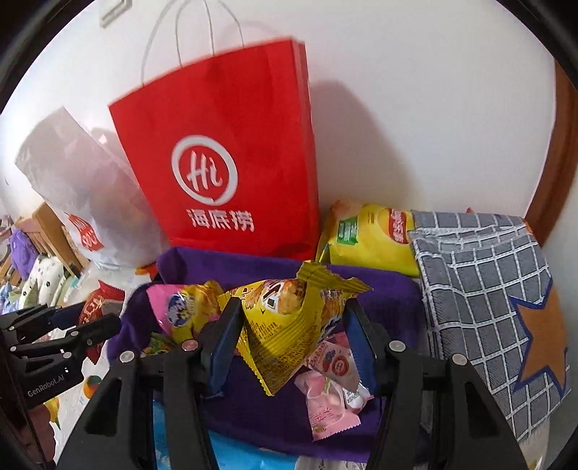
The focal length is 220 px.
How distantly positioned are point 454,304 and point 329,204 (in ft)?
0.781

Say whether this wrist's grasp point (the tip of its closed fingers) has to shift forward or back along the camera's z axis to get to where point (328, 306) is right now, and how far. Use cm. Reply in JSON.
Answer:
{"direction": "back", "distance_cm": 2.9}

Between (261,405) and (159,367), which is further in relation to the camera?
(261,405)

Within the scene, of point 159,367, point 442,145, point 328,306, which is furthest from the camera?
point 442,145

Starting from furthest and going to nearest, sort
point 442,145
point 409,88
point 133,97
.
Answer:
point 442,145, point 409,88, point 133,97

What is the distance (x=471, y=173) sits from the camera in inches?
10.32

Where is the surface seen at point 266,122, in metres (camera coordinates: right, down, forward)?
(-0.023, -0.101, 0.162)

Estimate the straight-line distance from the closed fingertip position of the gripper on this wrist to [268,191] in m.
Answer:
0.127

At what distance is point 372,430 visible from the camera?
14.3cm

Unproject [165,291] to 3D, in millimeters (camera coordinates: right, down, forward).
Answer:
(-144, 52, 217)

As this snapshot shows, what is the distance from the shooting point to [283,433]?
0.155m

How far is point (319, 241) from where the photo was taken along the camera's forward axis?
28.8 centimetres

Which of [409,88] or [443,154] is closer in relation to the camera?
[409,88]

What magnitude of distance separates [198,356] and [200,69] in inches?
7.96

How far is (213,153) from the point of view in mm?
194

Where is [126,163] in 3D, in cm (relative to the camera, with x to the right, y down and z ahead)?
(-27.7, -13.7, 27.4)

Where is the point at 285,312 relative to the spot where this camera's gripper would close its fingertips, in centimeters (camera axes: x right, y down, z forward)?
(-0.5, -0.8, -3.6)

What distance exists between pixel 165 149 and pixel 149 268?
0.745 feet

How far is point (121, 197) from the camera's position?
25.9cm

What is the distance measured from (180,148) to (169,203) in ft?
0.289

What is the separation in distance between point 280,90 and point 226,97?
0.047 m

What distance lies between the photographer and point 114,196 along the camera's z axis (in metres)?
0.247

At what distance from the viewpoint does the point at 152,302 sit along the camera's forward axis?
0.698 feet

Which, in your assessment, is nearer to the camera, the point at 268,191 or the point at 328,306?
the point at 328,306

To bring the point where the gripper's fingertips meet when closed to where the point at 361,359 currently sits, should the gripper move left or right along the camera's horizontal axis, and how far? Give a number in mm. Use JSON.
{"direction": "right", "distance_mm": 27}

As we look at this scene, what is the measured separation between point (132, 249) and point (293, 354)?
1.095ft

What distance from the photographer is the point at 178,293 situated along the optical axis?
213 millimetres
